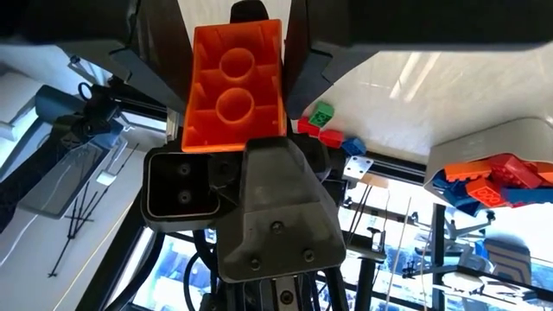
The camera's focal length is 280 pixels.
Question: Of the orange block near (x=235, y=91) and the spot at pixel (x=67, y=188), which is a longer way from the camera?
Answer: The spot at pixel (x=67, y=188) is the more distant one.

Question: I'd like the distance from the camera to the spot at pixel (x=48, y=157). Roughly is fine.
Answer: 0.7 m or so.

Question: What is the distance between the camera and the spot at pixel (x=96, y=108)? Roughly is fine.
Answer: 0.7 m, roughly.

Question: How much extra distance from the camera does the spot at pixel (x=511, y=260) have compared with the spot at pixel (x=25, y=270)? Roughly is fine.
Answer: By about 0.4 m.

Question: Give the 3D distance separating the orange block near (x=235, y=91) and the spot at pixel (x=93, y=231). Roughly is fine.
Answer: My estimate is 3.1 m.

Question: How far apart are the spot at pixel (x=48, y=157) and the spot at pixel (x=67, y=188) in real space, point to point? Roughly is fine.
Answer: Approximately 1.6 m.

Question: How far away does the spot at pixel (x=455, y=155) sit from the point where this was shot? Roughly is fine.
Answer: 0.5 m from the camera.

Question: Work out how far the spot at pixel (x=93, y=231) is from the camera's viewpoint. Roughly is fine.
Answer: The spot at pixel (x=93, y=231) sits about 2.6 m away.

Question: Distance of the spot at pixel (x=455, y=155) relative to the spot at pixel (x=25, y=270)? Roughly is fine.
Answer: Around 3.2 m, point to point.

